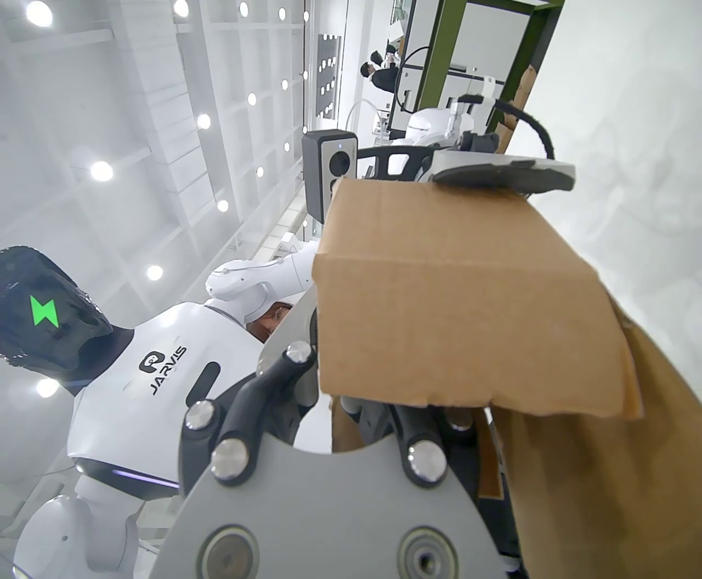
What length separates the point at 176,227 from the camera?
4.251m

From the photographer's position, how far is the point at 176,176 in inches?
155.88

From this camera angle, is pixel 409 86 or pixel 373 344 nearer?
pixel 373 344

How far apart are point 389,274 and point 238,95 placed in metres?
5.681

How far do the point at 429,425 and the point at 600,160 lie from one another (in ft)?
1.206

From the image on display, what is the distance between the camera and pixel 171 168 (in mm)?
3856

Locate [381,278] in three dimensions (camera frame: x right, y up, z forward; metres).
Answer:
(0.010, 0.000, 0.068)

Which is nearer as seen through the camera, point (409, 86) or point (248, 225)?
point (409, 86)

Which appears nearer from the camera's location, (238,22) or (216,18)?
(216,18)

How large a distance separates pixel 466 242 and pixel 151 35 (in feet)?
16.382

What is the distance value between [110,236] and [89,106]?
5.274 feet

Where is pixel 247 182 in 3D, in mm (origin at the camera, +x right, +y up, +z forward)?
(-1888, 1875, 5184)

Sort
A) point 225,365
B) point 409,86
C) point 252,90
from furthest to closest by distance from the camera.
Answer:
point 252,90, point 409,86, point 225,365

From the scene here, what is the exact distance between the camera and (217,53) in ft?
12.527

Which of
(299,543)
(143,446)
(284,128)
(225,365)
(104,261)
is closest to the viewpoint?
(299,543)

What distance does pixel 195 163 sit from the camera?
4199 millimetres

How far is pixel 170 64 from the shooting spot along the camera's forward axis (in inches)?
134.34

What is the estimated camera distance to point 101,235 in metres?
3.285

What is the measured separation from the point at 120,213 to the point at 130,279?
37.18 inches

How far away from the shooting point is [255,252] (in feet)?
18.763

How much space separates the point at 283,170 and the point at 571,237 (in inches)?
260.01

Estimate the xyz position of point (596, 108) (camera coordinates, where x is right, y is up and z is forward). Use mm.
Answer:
(297, 195, 269)

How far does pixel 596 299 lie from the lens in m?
0.062
